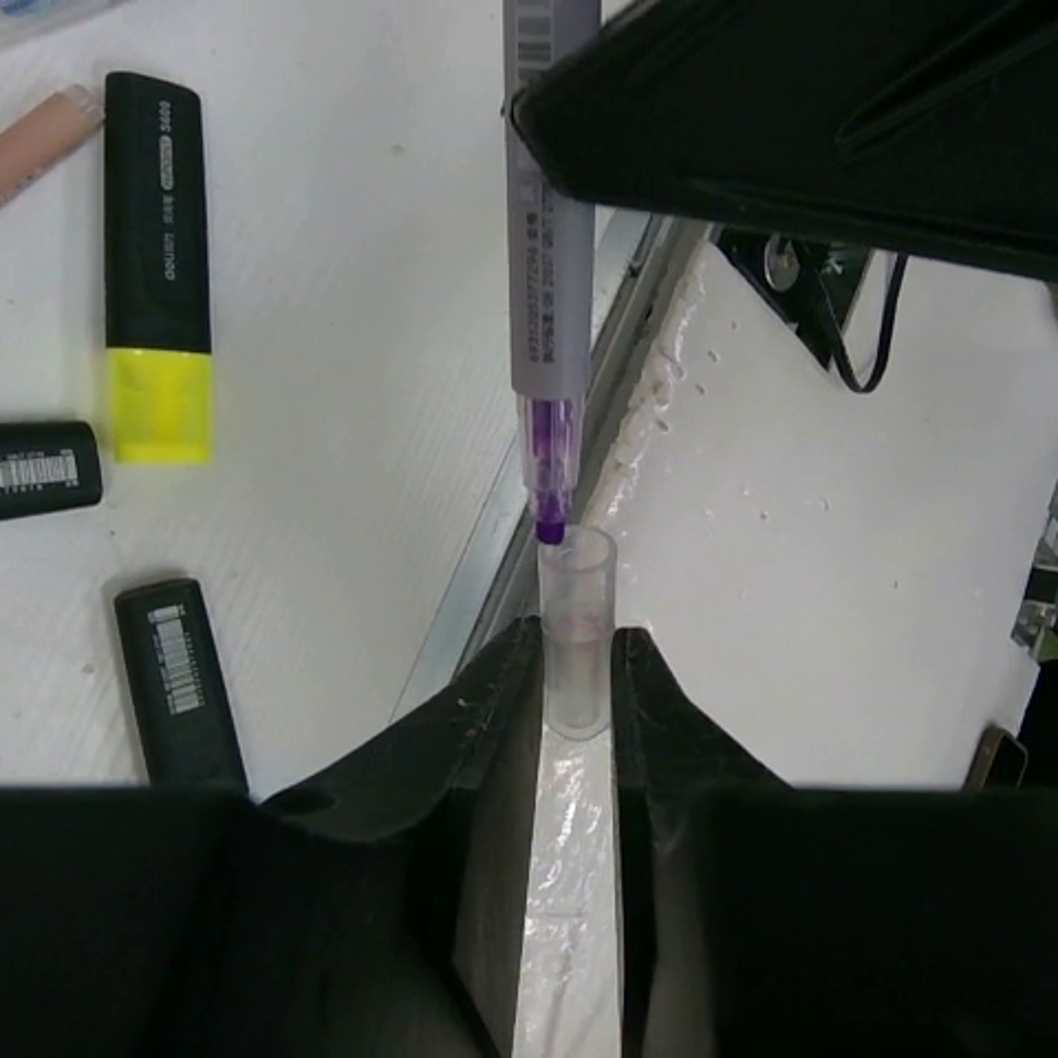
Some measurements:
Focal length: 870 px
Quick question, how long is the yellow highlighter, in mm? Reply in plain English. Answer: Along its longest axis, the yellow highlighter measures 102mm.
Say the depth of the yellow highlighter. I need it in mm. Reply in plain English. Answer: The depth of the yellow highlighter is 232mm.
